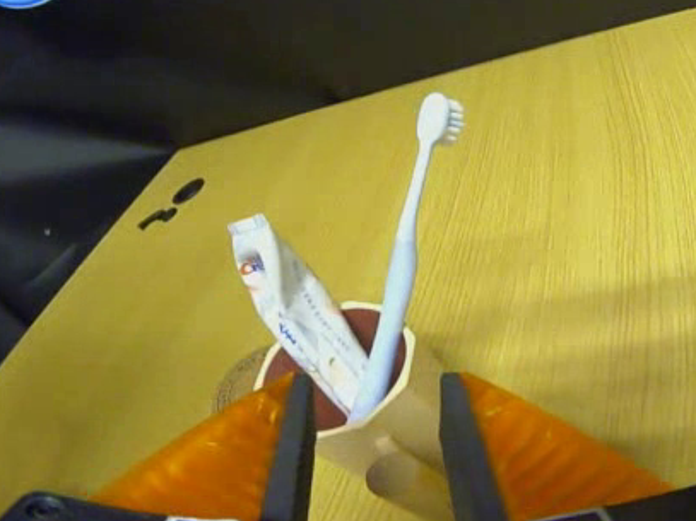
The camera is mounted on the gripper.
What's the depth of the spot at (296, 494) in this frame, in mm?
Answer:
102 millimeters
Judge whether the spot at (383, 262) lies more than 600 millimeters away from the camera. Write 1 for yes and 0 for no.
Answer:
0
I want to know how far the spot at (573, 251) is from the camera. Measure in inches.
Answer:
12.3 inches
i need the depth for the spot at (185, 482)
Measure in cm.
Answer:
10.1 centimeters
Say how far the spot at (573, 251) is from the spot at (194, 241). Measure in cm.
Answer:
40.5 centimeters
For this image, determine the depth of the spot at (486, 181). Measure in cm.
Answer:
40.3 centimeters
